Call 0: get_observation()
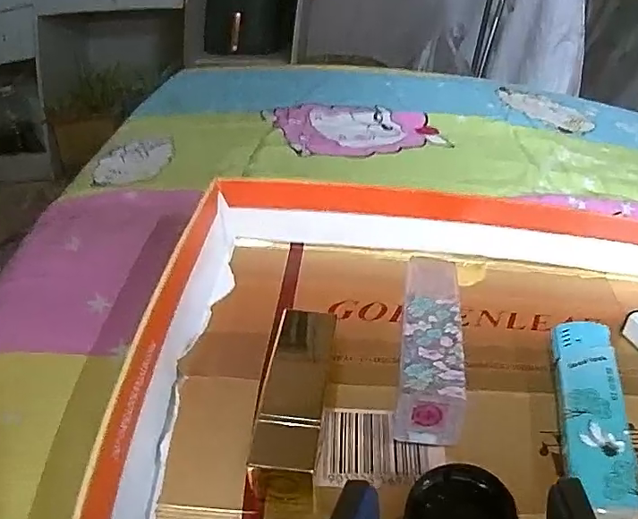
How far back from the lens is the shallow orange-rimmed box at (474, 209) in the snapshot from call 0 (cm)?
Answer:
Approximately 23.3 cm
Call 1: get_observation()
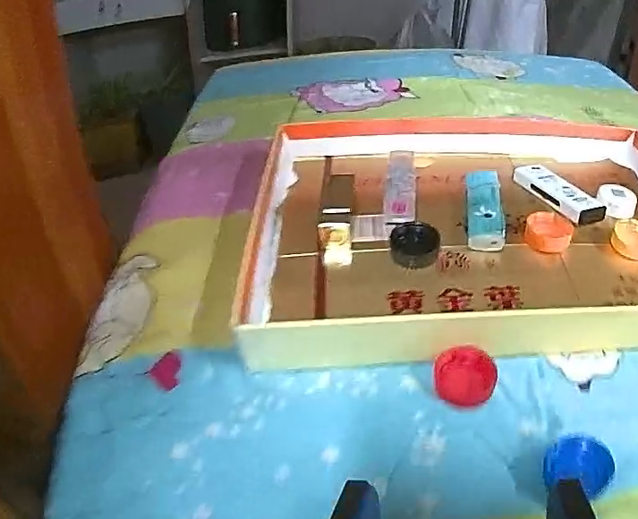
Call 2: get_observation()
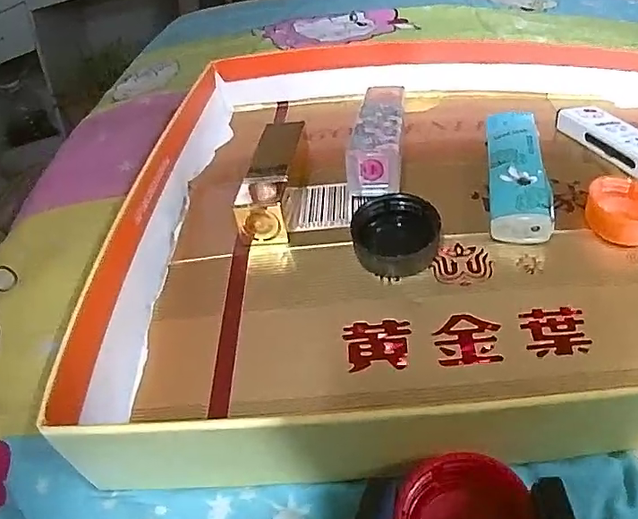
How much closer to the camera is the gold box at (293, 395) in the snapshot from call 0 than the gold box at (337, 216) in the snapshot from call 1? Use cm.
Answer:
18.7 cm
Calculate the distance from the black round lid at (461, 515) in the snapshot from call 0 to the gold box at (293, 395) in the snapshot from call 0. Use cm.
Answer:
Approximately 5.7 cm
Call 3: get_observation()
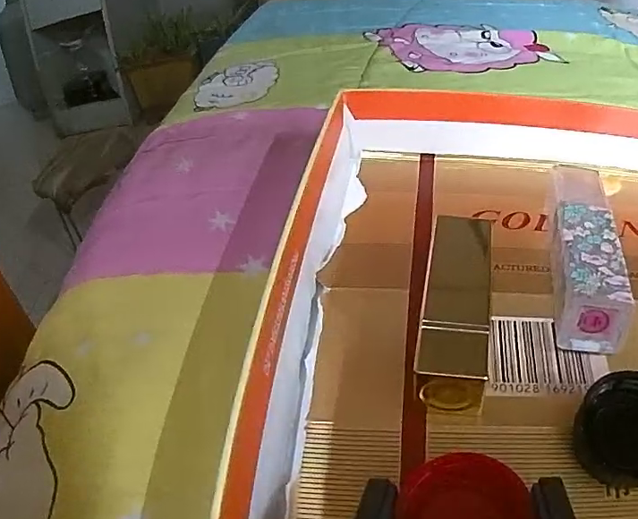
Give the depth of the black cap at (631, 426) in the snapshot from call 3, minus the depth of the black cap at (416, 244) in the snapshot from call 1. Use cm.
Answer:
-20.7 cm
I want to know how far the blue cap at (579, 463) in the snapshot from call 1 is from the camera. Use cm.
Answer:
Approximately 20.3 cm
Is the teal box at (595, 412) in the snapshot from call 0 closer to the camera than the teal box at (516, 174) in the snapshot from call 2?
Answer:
Yes
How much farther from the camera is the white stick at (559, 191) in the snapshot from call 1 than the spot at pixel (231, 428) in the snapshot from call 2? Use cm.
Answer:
24.4 cm
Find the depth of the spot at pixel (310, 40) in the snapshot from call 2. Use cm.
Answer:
Approximately 40.7 cm
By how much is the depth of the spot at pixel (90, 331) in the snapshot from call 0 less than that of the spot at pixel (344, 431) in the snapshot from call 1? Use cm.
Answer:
3.5 cm
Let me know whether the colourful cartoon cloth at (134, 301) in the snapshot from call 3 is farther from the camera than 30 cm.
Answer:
No
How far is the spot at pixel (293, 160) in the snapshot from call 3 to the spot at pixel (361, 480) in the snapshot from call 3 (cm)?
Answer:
Approximately 15.6 cm
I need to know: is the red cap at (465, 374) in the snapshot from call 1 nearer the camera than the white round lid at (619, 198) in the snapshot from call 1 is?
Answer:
Yes
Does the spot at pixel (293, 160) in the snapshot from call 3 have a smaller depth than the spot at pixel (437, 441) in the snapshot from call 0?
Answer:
No
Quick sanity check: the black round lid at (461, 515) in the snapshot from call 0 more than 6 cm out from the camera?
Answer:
Yes
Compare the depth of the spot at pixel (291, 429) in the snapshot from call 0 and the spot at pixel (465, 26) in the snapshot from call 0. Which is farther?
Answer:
The spot at pixel (465, 26) in the snapshot from call 0
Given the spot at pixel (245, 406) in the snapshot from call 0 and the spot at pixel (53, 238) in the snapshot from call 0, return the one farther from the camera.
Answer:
The spot at pixel (53, 238) in the snapshot from call 0
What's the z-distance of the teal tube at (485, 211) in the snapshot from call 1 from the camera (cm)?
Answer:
Approximately 33.7 cm
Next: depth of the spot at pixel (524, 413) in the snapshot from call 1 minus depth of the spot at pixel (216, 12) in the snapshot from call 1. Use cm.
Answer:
Approximately -145.8 cm
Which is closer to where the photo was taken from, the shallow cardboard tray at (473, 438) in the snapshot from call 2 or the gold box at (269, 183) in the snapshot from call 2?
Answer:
The shallow cardboard tray
